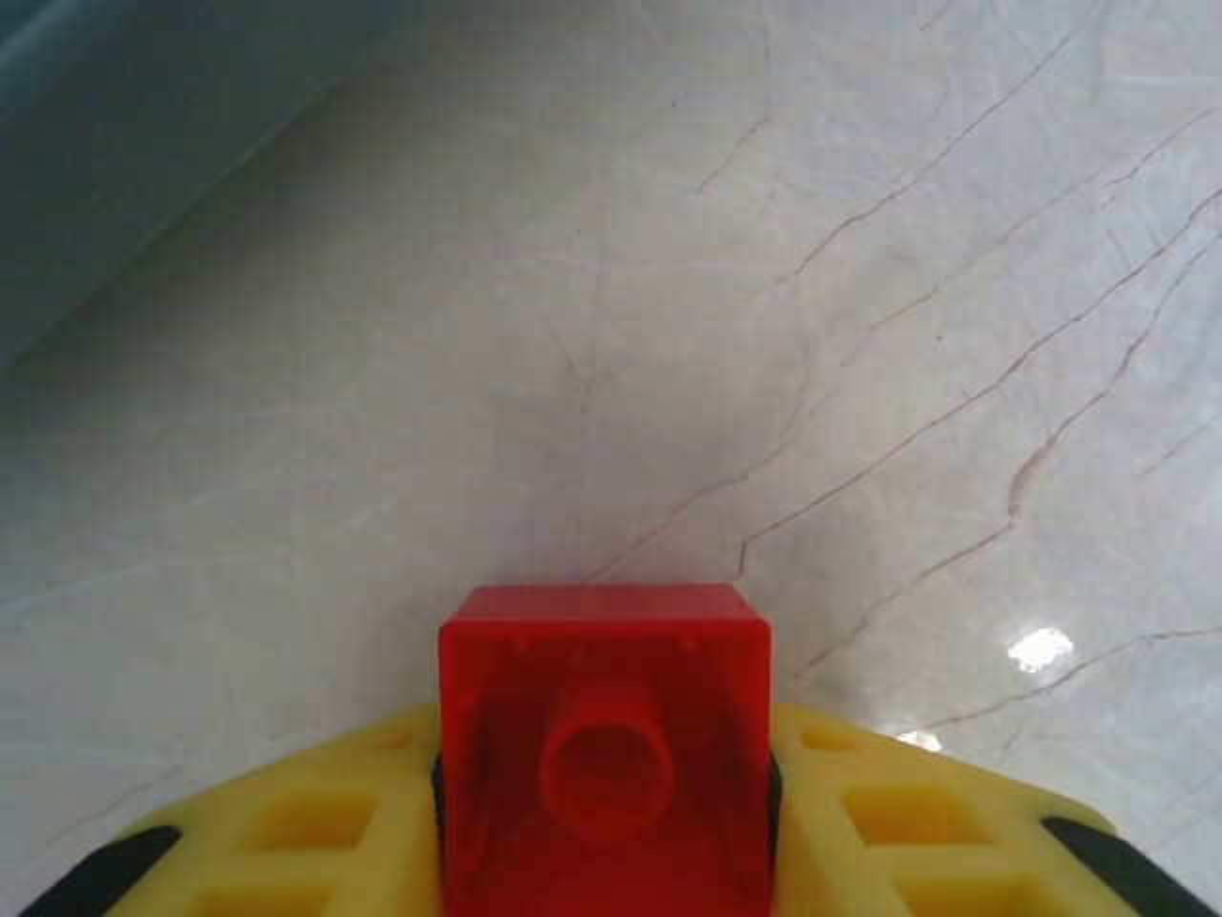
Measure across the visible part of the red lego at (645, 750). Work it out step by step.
Actual span ≈ 3.1 cm
Edge pixels: (444, 752), (769, 750)
Apparent span = √((769 - 444)² + (752 - 750)²) = 325 px
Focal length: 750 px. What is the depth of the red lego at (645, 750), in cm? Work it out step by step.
Distance from the camera = focal length · actual span / apparent span = 750 · 3.1 / 325 = 7.2 cm
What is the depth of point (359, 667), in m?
0.094
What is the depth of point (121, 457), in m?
0.094
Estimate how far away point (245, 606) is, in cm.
9.4
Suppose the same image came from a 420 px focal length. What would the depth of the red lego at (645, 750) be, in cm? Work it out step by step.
Distance from the camera = focal length · actual span / apparent span = 420 · 3.1 / 325 = 4.0 cm
